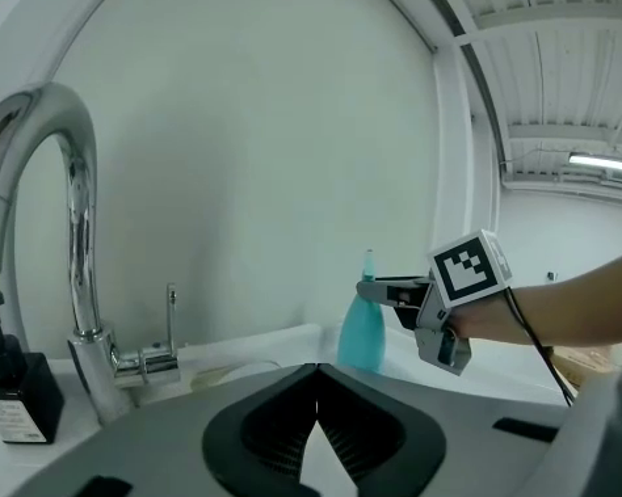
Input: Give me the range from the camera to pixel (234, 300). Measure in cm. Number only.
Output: 38.2
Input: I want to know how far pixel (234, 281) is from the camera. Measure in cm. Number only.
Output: 38.0
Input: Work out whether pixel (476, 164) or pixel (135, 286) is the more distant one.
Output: pixel (476, 164)
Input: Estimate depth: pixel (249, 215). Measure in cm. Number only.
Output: 39.0
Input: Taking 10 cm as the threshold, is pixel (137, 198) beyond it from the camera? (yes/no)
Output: yes
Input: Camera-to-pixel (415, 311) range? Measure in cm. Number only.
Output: 23.3
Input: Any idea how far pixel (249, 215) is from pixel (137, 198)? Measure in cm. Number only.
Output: 20.7
